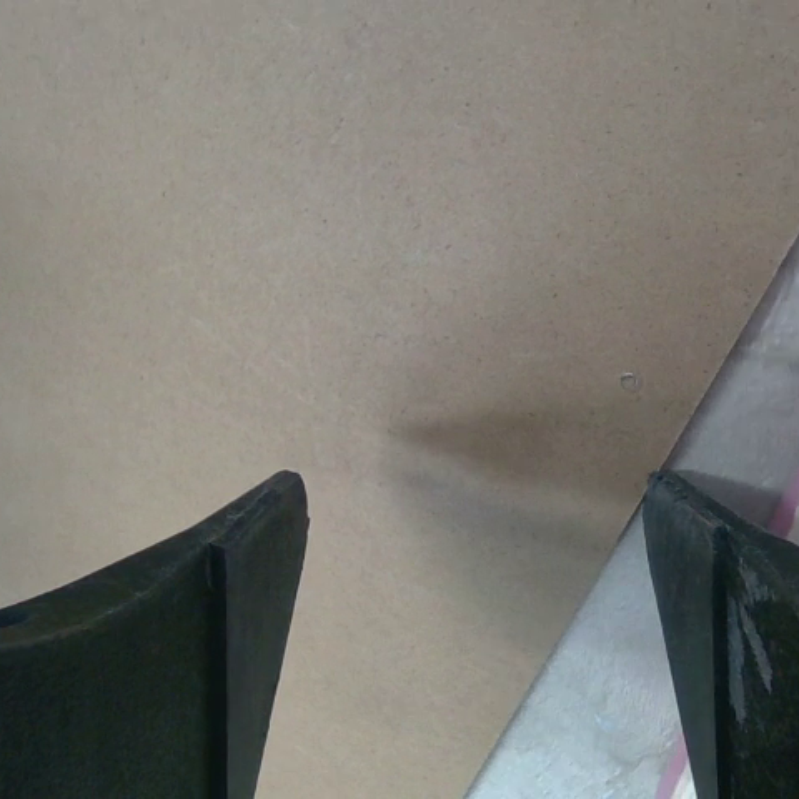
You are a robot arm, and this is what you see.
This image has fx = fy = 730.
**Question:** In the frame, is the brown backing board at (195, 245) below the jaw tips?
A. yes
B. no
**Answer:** B. no

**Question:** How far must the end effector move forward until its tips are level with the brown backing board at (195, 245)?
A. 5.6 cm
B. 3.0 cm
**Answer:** A. 5.6 cm

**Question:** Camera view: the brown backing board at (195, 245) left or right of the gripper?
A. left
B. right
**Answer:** A. left

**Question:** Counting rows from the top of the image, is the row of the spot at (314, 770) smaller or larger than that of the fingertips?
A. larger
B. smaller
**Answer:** A. larger

